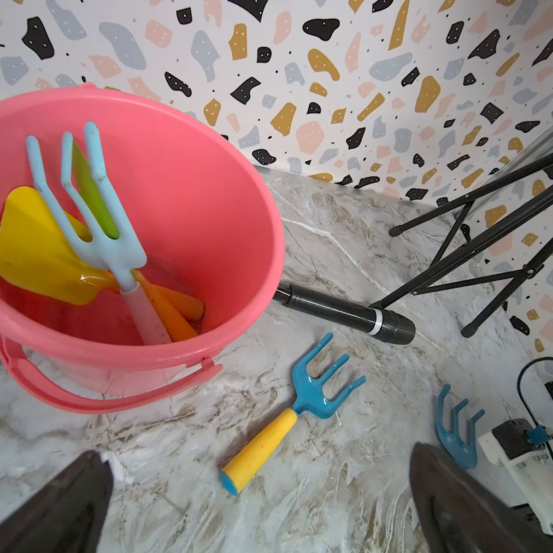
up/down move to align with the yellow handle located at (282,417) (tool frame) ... 187mm down.
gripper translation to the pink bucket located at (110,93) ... 115mm to the left, 105mm up, 214mm forward.
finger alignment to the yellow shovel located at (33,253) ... 166mm to the left, 7mm up.
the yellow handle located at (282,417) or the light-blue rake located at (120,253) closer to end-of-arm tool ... The light-blue rake.
